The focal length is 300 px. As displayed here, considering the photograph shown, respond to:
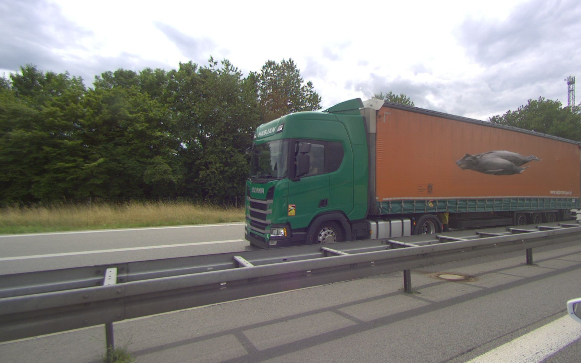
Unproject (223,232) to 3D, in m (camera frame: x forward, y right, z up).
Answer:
(10.27, -2.38, -1.63)

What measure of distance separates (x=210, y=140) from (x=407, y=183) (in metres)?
23.9

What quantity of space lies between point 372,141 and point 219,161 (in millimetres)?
22190

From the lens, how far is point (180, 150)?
32099 millimetres

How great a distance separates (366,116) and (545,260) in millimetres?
5240

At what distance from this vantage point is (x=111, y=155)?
2485cm

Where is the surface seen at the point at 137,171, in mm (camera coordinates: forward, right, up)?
(25132, -13119, 985)

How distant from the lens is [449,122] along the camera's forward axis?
31.4 feet

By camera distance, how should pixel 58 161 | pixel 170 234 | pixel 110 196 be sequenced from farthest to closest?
pixel 110 196 → pixel 58 161 → pixel 170 234

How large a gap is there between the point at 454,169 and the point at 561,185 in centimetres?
825

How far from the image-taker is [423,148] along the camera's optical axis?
8.96 meters

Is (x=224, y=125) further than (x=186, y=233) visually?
Yes

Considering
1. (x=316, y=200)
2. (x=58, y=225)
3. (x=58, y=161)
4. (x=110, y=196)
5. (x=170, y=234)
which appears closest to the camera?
(x=316, y=200)

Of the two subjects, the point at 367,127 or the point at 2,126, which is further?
the point at 2,126

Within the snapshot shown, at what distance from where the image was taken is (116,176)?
84.2 feet

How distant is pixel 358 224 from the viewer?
26.0 ft

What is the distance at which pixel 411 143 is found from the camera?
28.7 ft

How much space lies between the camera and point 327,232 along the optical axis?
7355mm

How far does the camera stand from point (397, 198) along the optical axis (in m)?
8.50

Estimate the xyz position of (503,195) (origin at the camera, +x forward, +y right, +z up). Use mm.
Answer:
(11377, 8069, -445)

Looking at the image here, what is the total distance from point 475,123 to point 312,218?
276 inches

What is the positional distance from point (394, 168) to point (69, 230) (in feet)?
35.9

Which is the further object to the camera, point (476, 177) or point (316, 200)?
point (476, 177)
